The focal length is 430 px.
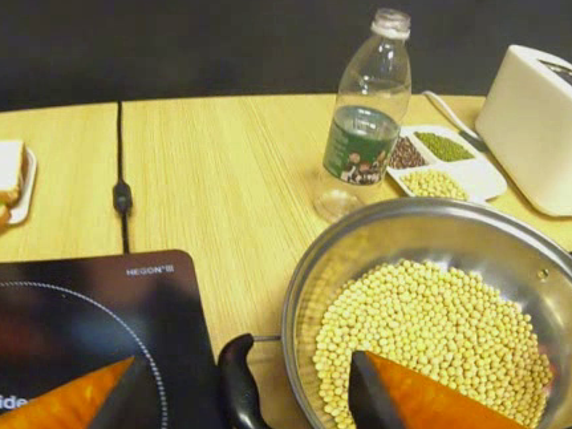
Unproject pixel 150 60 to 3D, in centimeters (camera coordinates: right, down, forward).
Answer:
(-19.8, -25.8, 56.7)

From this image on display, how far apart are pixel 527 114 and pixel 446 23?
23.7 centimetres

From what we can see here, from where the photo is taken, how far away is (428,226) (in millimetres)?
340

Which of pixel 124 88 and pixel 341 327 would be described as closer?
pixel 341 327

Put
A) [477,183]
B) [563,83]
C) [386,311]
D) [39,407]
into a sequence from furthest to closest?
[477,183], [563,83], [386,311], [39,407]

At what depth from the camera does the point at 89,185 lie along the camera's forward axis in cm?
42.9

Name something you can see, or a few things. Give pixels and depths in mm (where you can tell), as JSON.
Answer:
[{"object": "steel pot", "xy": [455, 234], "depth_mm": 345}, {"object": "black cable", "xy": [121, 186]}, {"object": "black induction cooktop", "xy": [16, 334], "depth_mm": 236}, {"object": "plate", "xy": [24, 199], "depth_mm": 378}]

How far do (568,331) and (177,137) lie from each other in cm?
50.2

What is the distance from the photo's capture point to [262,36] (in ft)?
1.874

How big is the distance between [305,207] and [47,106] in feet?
1.509

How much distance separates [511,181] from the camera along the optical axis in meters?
0.536

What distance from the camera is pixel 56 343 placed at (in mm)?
238

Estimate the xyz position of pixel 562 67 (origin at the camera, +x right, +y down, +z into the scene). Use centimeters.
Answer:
(39.4, -21.7, 46.8)

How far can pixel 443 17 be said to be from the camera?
585 mm

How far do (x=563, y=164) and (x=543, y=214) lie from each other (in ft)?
0.273

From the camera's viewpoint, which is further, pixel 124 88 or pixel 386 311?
pixel 124 88

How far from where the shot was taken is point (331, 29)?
577 mm

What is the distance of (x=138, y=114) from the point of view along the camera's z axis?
556 mm
